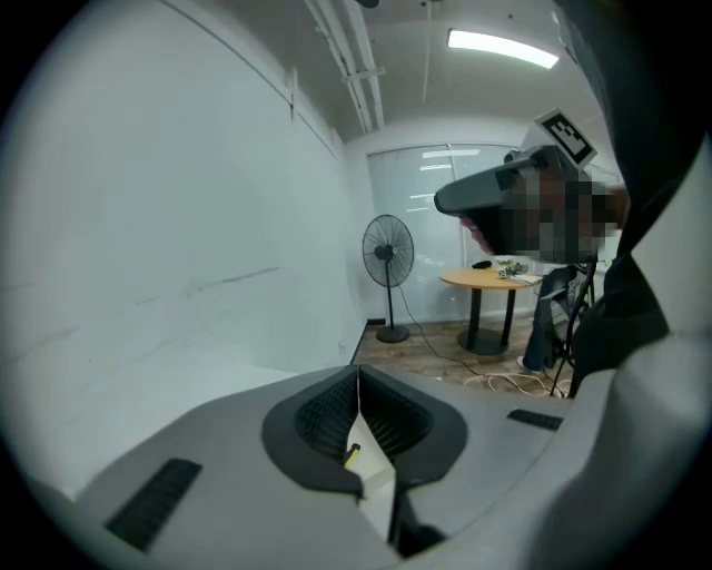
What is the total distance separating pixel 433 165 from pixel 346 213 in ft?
4.195

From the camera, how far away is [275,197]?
69.4 centimetres

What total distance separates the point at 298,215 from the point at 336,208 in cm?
71.1

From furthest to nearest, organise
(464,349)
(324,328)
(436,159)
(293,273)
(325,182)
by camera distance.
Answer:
(436,159) → (464,349) → (325,182) → (324,328) → (293,273)

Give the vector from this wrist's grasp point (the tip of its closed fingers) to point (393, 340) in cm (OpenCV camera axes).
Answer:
(40.0, 57.6, 170.0)

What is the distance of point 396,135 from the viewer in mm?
1716

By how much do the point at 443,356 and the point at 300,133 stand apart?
7.188 ft

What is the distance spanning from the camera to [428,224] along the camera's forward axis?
192.4 centimetres

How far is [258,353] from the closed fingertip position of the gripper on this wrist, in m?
0.606

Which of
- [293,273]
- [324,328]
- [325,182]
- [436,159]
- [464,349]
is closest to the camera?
[293,273]

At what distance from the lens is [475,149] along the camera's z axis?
5.079 feet

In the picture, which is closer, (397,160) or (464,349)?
(464,349)

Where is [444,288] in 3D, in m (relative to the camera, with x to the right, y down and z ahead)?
(1.130, 0.063, 2.026)

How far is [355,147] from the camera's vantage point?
6.058ft

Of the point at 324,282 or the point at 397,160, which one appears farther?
the point at 397,160

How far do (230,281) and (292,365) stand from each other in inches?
18.73

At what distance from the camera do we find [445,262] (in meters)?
1.967

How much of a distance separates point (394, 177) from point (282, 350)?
216.9 cm

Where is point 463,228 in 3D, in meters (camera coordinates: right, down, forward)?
(1.318, -0.686, 1.825)

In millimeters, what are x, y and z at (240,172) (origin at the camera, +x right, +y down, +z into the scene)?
(-439, -426, 492)

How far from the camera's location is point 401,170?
1.836 metres

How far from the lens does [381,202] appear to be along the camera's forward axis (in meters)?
1.967

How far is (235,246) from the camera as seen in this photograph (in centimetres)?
49.1

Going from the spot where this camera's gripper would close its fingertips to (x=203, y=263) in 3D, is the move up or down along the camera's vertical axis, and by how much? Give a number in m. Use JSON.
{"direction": "up", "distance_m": 0.113}

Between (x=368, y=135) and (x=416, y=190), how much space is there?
994 millimetres

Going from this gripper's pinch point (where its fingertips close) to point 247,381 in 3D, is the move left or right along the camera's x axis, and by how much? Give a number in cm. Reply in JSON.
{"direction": "left", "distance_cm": 37.8}

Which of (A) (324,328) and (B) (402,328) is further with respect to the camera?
(B) (402,328)
